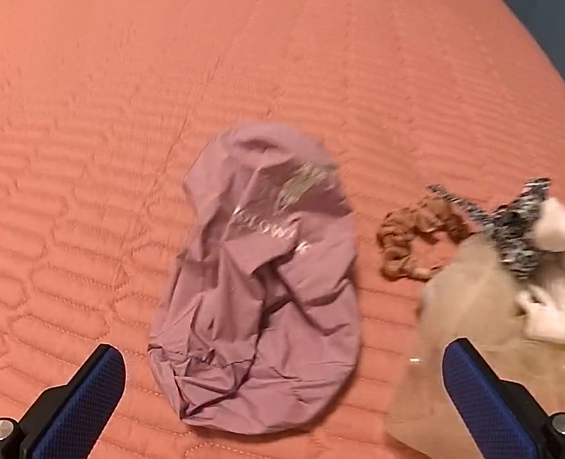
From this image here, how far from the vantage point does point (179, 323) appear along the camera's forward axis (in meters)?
0.160

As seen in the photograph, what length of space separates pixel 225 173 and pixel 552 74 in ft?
1.785

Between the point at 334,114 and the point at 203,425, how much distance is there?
0.240 metres

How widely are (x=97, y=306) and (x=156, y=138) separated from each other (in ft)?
0.433

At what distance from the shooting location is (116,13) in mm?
402

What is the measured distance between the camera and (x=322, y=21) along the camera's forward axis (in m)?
0.406

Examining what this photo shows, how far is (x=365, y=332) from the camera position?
0.629ft

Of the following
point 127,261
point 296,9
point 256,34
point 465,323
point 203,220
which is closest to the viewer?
point 465,323

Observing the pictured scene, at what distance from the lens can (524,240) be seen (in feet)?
0.499

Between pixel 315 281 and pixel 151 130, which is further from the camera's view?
pixel 151 130

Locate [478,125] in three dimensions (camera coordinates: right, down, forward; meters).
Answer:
(0.178, -0.095, 0.314)

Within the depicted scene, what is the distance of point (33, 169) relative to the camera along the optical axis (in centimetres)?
23.9

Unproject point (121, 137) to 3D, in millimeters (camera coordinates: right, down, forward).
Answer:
(-118, -67, 263)

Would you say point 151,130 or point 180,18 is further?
point 180,18

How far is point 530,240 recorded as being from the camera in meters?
0.148

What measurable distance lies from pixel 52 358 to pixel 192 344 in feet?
0.269

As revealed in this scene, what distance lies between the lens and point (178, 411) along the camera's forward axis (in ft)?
0.480

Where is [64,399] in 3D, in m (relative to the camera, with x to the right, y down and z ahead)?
(-0.051, 0.040, 0.075)

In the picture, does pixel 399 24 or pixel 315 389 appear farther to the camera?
pixel 399 24

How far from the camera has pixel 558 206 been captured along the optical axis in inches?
5.60

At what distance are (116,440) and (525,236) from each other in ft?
0.684

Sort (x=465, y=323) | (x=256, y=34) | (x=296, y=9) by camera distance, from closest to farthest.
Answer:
(x=465, y=323) → (x=256, y=34) → (x=296, y=9)

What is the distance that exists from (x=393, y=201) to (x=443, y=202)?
0.035m
